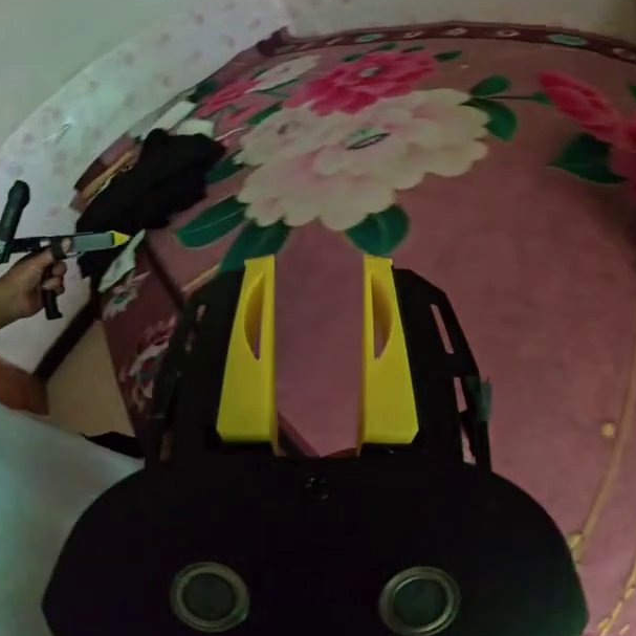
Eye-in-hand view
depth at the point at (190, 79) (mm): 1565
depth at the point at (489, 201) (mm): 463
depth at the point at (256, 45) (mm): 1623
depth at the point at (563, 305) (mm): 343
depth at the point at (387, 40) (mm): 1097
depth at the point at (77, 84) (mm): 1158
